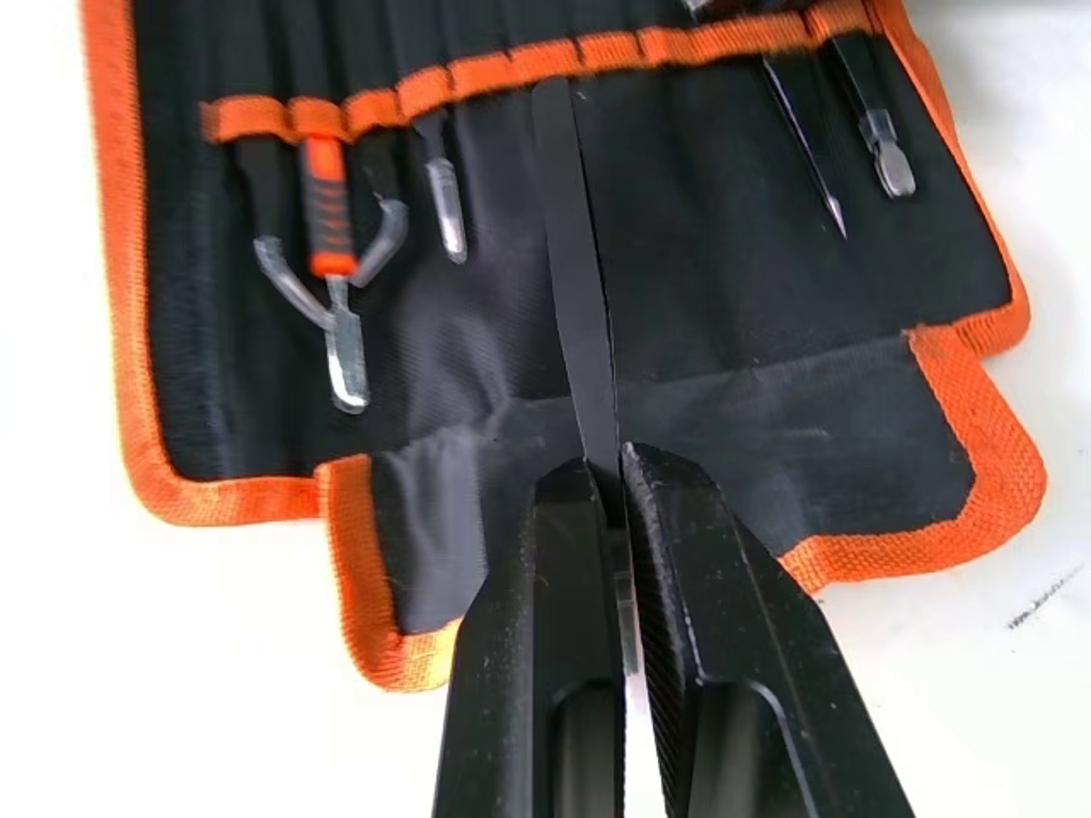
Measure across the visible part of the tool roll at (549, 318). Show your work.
Real size ≈ 19.8 cm
Edge pixels: (116, 356), (1017, 278)
Apparent size = √((1017 − 116)² + (356 − 278)²) = 904 px
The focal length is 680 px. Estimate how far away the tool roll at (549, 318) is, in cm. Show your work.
Distance = focal length × real size / apparent size = 680 × 19.8 / 904 = 14.9 cm
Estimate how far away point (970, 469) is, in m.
0.128
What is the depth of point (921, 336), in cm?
14.6
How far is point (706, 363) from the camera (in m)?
0.149
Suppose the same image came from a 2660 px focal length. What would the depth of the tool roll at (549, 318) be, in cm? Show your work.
Distance = focal length × real size / apparent size = 2660 × 19.8 / 904 = 58.3 cm
